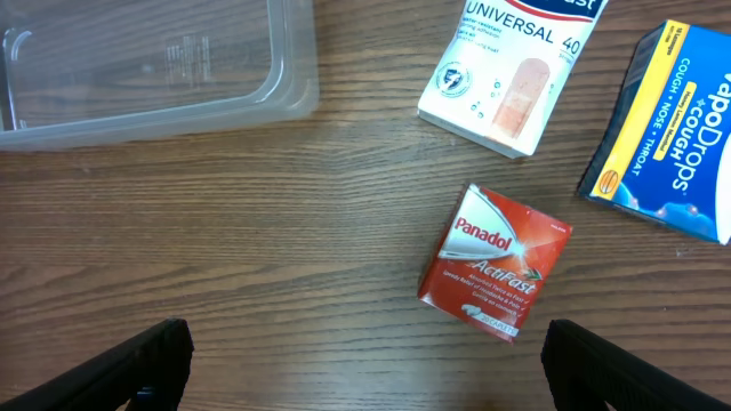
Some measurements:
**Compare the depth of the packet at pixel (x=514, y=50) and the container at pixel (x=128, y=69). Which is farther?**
the container

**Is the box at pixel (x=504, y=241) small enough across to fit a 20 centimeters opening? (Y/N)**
Y

